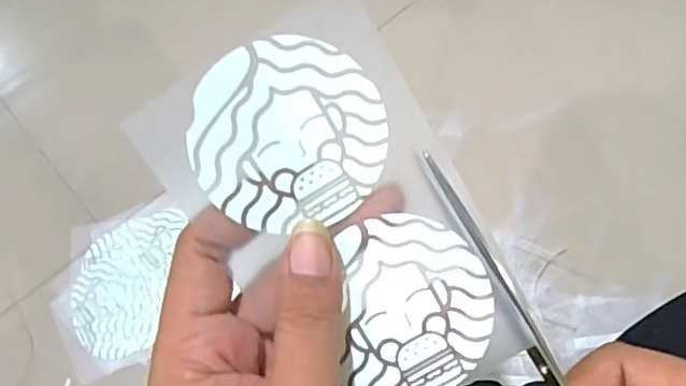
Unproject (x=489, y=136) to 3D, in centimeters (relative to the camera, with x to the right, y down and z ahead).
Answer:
(14.3, -5.5, 61.4)

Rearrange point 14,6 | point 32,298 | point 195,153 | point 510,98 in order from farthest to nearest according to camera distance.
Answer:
1. point 14,6
2. point 510,98
3. point 32,298
4. point 195,153

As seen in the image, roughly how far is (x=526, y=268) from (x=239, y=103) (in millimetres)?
407

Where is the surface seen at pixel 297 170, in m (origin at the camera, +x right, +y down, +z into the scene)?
(-0.016, -0.008, 0.224)

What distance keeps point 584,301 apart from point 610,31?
28.7cm

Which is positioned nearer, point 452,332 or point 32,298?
point 452,332

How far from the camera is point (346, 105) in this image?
8.78 inches

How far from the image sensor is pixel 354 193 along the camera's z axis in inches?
8.95

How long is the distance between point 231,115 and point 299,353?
0.083 metres

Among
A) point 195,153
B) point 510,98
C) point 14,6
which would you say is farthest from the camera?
point 14,6

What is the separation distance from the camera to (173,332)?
213mm

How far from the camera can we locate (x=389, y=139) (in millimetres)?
225

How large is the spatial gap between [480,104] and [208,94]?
0.457m

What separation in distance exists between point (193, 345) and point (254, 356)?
0.90 inches

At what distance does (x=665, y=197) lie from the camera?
58.0cm

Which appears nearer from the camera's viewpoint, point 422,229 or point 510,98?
point 422,229

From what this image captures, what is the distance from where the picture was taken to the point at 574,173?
0.596 meters

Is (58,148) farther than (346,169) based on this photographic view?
Yes

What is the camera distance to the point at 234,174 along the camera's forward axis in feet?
0.723

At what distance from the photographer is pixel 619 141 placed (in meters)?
0.606

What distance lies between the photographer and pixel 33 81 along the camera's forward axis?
650 millimetres

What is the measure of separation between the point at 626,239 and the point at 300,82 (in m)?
0.450

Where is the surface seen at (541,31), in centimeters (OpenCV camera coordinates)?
(20.7, -16.8, 66.0)
